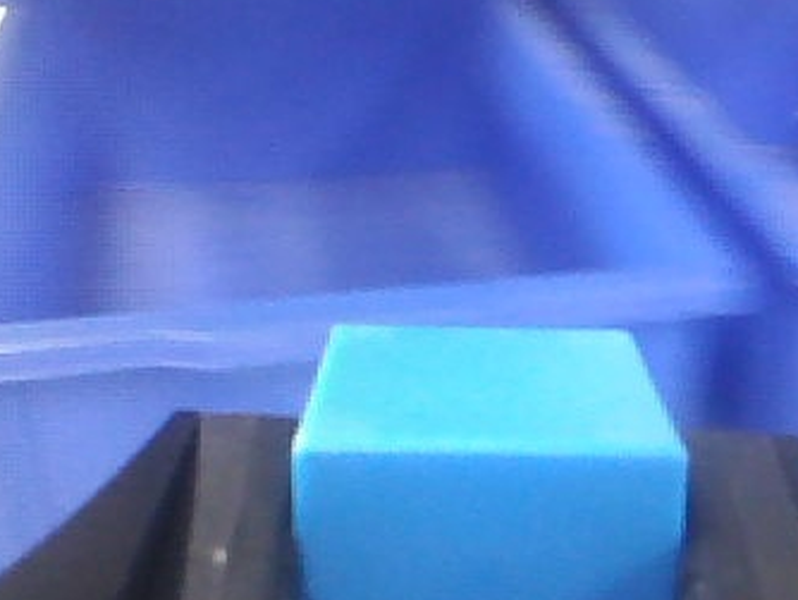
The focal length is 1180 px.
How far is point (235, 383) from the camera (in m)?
0.473
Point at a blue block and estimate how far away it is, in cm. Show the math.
Position in the image: (493, 474)
Opposite edges: (303, 556), (678, 561)
Apparent size = sqrt((678 - 303)^2 + (561 - 556)^2) = 375 px
Actual size ≈ 3.3 cm
Depth = focal length * actual size / apparent size = 1180 * 3.3 / 375 = 10.4 cm
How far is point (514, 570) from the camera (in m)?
0.105
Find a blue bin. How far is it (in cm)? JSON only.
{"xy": [232, 163], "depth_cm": 88.8}
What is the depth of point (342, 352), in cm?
12.1
